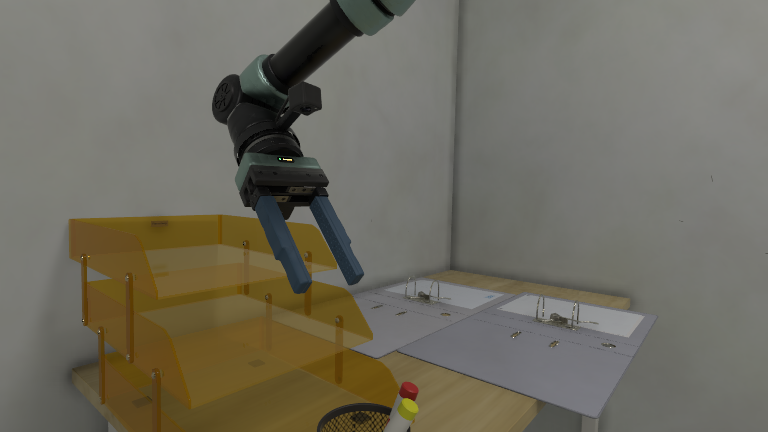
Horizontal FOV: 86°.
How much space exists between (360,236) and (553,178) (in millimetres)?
678

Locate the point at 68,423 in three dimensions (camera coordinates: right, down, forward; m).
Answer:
(-0.525, 0.345, 0.685)

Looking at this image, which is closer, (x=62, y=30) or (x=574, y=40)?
(x=62, y=30)

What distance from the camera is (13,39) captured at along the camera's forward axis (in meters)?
0.61

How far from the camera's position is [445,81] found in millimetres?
1529

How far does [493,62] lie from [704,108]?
659 mm

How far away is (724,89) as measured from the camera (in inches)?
42.81

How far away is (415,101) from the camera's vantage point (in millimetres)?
1391

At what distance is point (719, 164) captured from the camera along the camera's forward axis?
3.605 ft

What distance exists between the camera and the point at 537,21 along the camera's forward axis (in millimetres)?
1388

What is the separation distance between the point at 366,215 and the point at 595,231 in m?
0.72

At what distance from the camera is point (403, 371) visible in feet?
2.29

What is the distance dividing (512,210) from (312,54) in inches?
46.53

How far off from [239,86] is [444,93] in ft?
3.89

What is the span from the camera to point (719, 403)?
43.89 inches

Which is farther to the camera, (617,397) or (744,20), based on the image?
(617,397)

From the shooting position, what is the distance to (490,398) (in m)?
0.61

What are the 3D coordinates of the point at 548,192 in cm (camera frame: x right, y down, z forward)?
(55.2, -7.9, 138.3)

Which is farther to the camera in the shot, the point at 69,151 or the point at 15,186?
the point at 69,151

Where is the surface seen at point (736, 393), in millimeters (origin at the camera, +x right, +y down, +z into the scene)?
(934, 470, 1092)

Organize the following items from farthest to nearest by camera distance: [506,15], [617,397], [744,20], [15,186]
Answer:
1. [506,15]
2. [617,397]
3. [744,20]
4. [15,186]

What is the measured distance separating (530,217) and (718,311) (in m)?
0.56

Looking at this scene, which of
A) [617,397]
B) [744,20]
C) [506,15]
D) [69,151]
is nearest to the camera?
[69,151]
